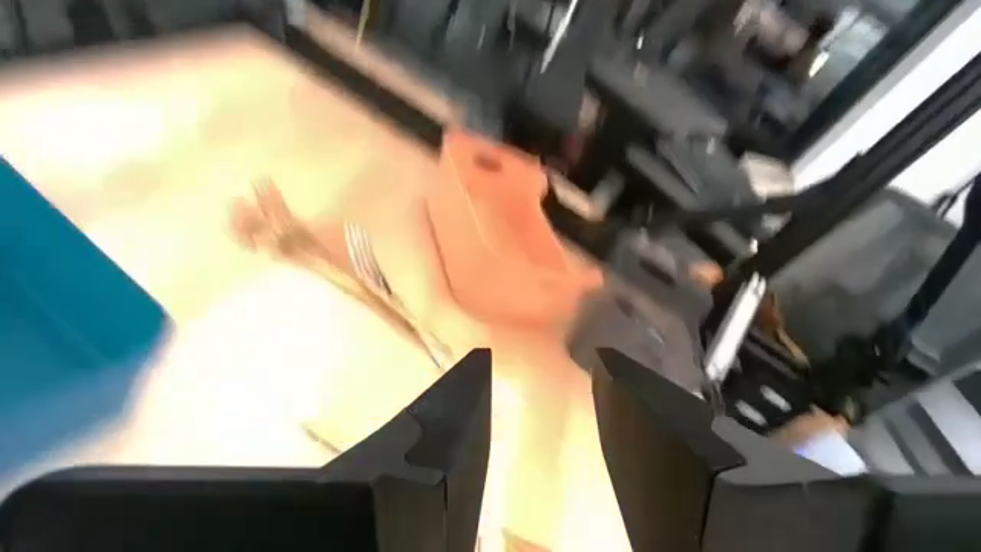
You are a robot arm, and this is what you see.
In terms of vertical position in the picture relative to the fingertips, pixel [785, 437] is further down.
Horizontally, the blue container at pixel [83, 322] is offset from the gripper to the left.
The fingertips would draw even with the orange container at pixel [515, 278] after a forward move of 13 inches.
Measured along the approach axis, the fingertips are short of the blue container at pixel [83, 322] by 6 inches.
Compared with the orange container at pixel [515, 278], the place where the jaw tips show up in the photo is lower.
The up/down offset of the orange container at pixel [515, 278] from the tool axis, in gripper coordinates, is 4 inches down.
